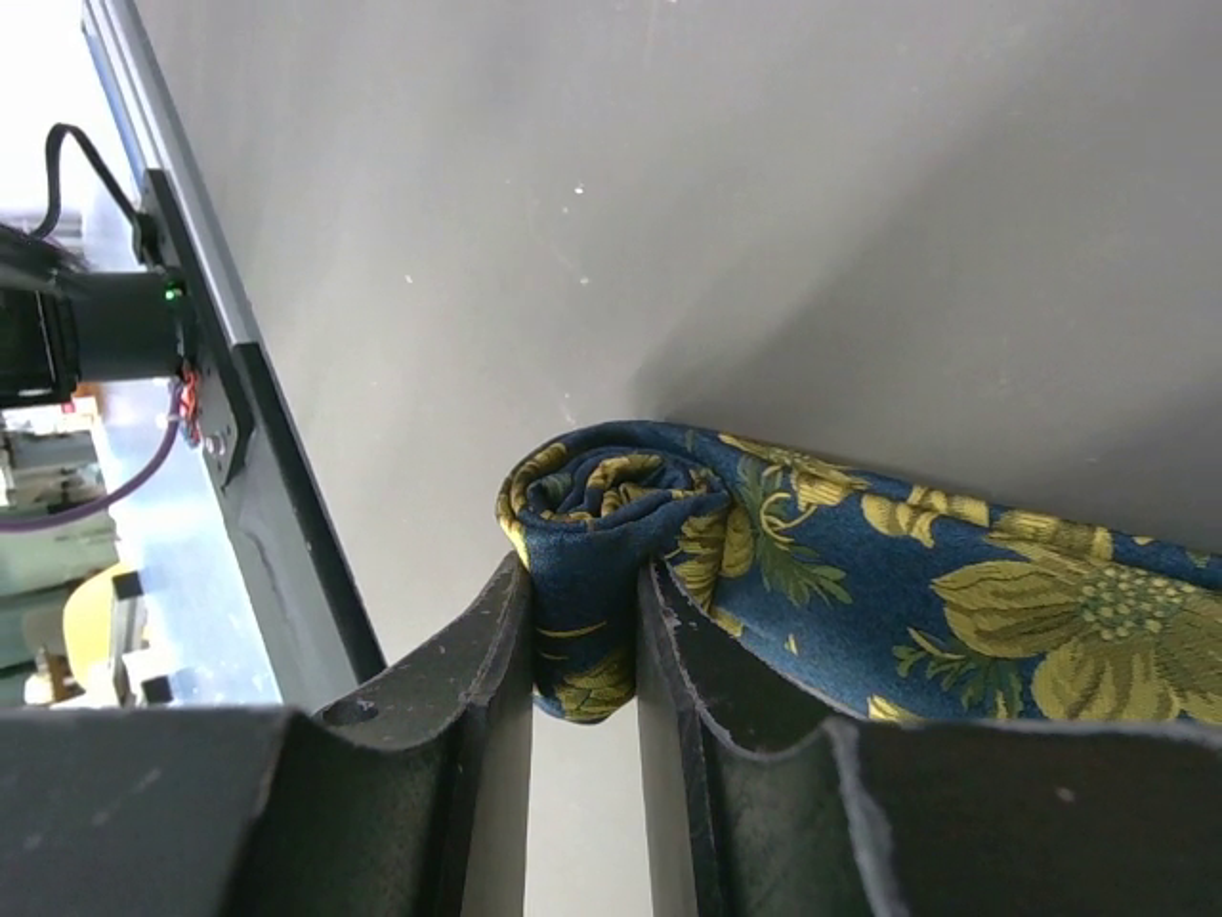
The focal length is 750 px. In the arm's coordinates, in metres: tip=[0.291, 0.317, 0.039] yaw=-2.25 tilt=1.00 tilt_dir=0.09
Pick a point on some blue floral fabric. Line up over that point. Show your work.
Blue floral fabric: at (905, 600)
Where the gripper would land: (688, 535)
Error right in the image ≈ 0.055 m
Error up in the image ≈ 0.005 m (measured parallel to the ground, though from here the point appears below the landing spot)
Image right, in the arm's axes = (cos(yaw), sin(yaw)) = (cos(-2.25), sin(-2.25)) = (-0.628, -0.778)
Image up, in the arm's axes = (-sin(yaw), cos(yaw)) = (0.778, -0.628)
Move = error right × image right + error up × image up = 0.055 × (-0.628, -0.778) + 0.005 × (0.778, -0.628) = (-0.031, -0.046) m
New position = tip + move = (0.291, 0.317) + (-0.031, -0.046) = (0.260, 0.271) m
Distance to move = √((-0.031)² + (-0.046)²) = 0.055 m
Lined up already (within 0.02 m)? 0.055 ≥ 0.02, so no
